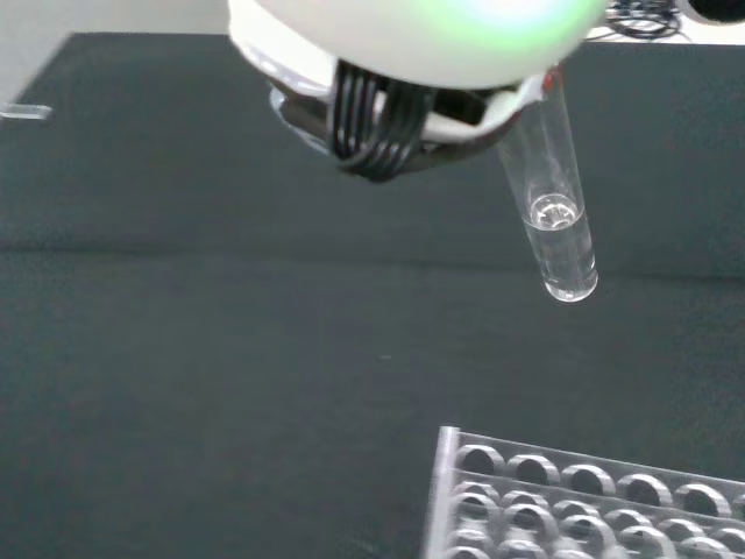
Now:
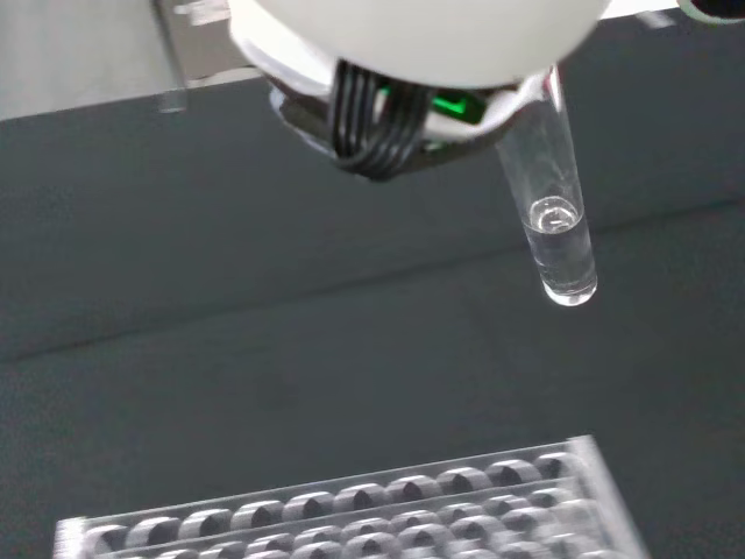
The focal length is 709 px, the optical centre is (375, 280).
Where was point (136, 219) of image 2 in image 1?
[493, 159]
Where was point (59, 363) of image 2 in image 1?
[411, 278]
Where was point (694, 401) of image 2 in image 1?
out of view
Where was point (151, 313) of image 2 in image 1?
[501, 254]
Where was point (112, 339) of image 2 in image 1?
[461, 268]
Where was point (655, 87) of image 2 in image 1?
out of view
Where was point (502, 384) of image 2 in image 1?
out of view
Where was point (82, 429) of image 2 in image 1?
[428, 344]
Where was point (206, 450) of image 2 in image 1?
[548, 403]
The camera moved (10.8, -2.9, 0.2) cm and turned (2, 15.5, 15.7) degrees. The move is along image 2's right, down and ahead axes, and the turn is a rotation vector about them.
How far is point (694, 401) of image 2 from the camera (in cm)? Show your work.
Match in image 1: out of view, so can't triangulate
Estimated depth ≈ 44.5 cm
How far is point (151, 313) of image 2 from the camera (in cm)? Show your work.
Match in image 1: (501, 254)
Lens distortion: small
Corrected for the turn = (501, 254) rotated by (-2, -15.5, -15.7) degrees = (302, 272)
Disparity in x = 302 - 151 = 151 px
Pixels from centre = 302 - 375 = -73 px
Depth = (focal length × move right - pixels from centre × move ahead) / disparity = (709 × 10.8 - (-73) × 0.2) / 151 = (7657.2 - (-14.6)) / 151 = 7671.8 / 151 = 50.8 cm
